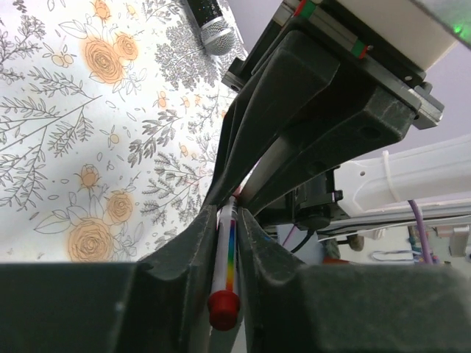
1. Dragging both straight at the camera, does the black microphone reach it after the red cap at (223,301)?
yes
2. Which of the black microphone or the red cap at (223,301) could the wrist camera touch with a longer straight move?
the black microphone
